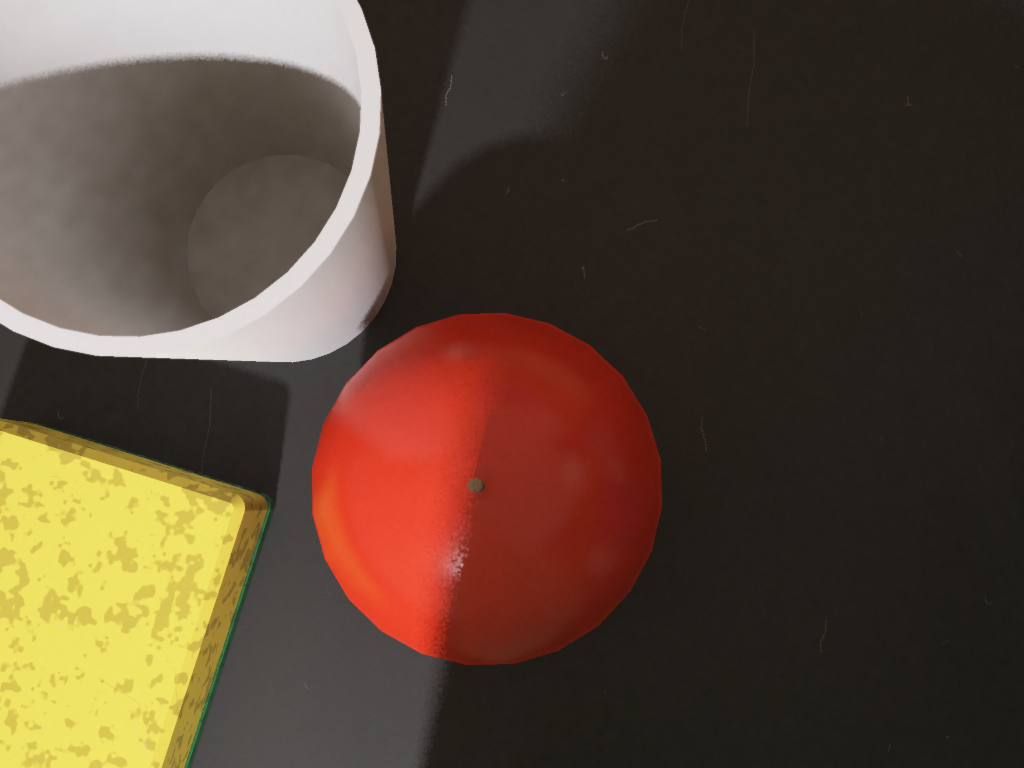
distance from the surface at 882,740 to the cup at 192,177 (centimetres) = 21
sensor-to-cup at 192,177 distance (centimetres) = 28
camera-to-surface at 246,118 distance (centimetres) = 27
the surface at 853,32 observed depth (centimetres) = 30
viewer distance to the surface at 882,740 (centimetres) = 28
the surface at 68,514 observed depth (centimetres) = 26
